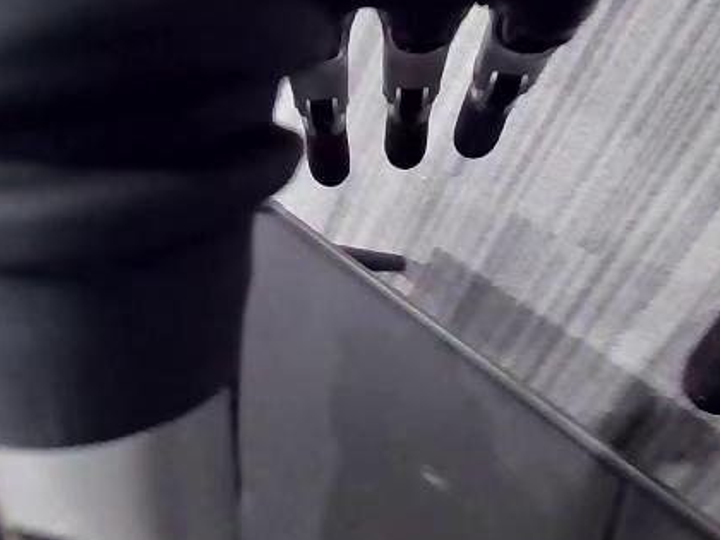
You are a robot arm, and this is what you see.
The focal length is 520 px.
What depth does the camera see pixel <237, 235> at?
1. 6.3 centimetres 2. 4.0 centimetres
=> 1
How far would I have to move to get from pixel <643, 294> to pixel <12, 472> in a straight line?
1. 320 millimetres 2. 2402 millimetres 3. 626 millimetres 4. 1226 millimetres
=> 3
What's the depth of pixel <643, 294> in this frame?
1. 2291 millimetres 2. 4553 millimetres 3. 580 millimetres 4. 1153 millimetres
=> 3
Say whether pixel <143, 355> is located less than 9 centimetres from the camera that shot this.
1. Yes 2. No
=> 1
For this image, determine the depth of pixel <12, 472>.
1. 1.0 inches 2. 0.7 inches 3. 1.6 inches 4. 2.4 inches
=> 4
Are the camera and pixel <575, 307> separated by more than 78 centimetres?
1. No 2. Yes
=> 1
